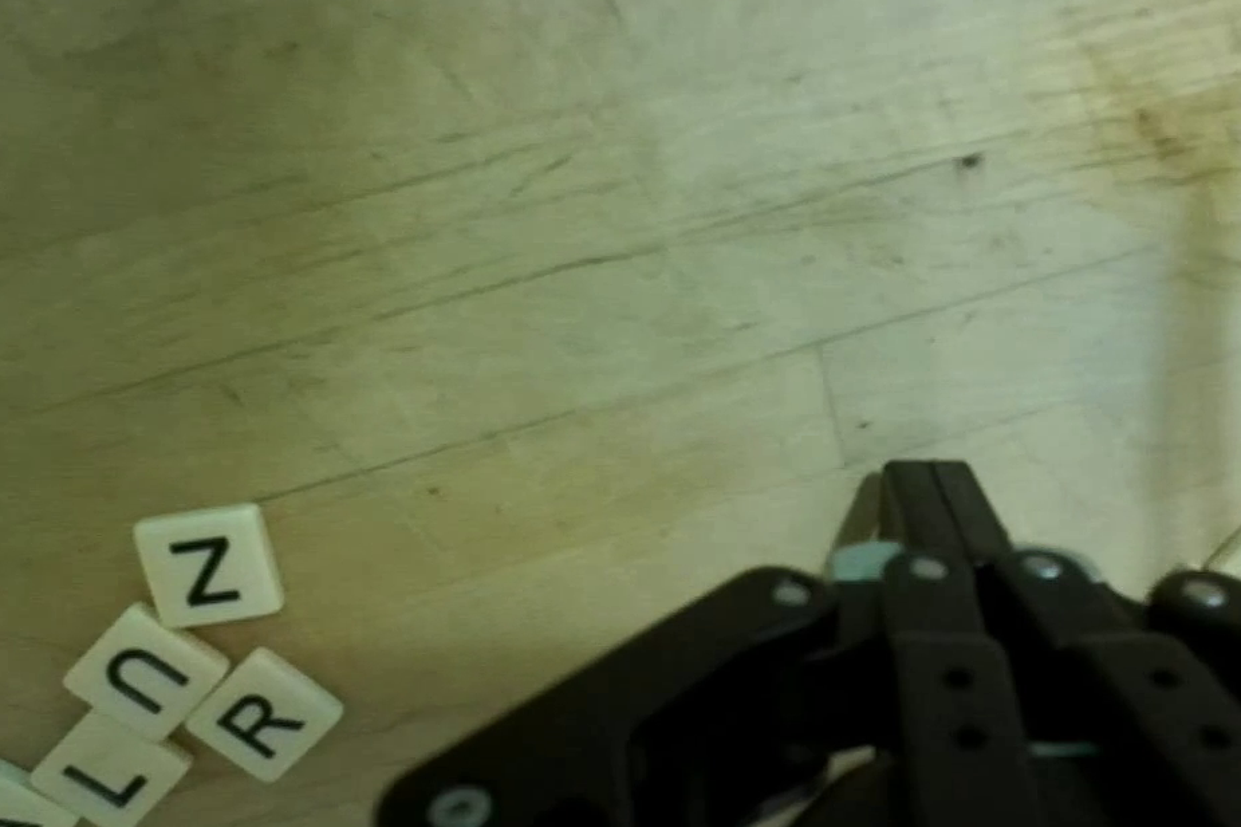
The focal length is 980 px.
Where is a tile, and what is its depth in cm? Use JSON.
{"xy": [270, 711], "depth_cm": 16.7}
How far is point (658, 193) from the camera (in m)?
0.156
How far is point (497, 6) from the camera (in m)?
0.145
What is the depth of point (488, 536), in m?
0.168
